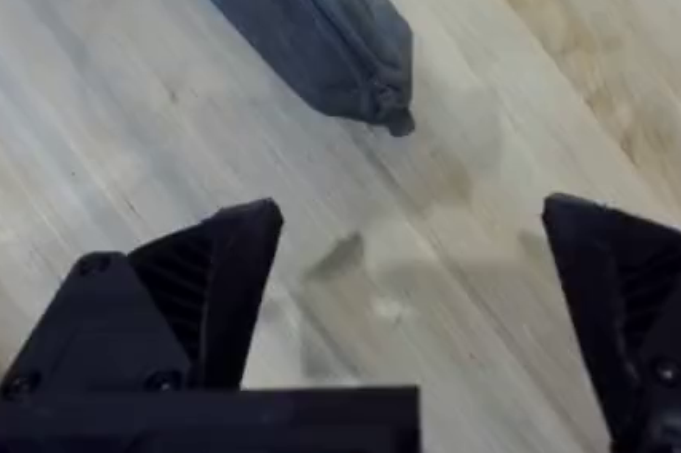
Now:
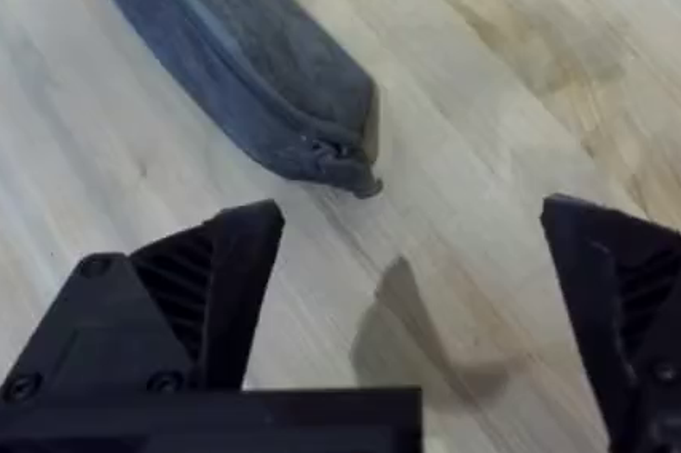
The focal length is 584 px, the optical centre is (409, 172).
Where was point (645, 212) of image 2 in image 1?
[632, 162]
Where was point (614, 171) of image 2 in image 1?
[611, 127]
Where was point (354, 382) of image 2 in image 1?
[387, 294]
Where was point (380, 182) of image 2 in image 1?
[413, 122]
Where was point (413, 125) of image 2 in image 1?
[444, 73]
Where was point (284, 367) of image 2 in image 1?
[322, 282]
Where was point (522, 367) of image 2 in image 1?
[529, 282]
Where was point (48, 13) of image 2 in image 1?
out of view
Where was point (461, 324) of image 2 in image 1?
[481, 247]
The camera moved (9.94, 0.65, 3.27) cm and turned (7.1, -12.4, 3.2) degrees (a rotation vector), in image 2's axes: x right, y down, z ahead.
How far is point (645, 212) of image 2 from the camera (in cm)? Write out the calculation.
In image 1: (632, 162)
Lens distortion: small
Corrected for the turn = (632, 162) rotated by (-7.1, 12.4, -3.2) degrees = (795, 220)
Disparity in x = 795 - 645 = 150 px
Pixels from centre = 795 - 409 = 386 px
Depth = (focal length * move right - pixels from centre * move ahead) / disparity = (584 * 9.94 - 386 * 3.27) / 150 = (5804.96 - 1262.22) / 150 = 4542.74 / 150 = 30.3 cm
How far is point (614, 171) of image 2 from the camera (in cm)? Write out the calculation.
In image 1: (611, 127)
Lens distortion: small
Corrected for the turn = (611, 127) rotated by (-7.1, 12.4, -3.2) degrees = (764, 183)
Disparity in x = 764 - 614 = 150 px
Pixels from centre = 764 - 409 = 355 px
Depth = (focal length * move right - pixels from centre * move ahead) / disparity = (584 * 9.94 - 355 * 3.27) / 150 = (5804.96 - 1160.85) / 150 = 4644.11 / 150 = 31.0 cm
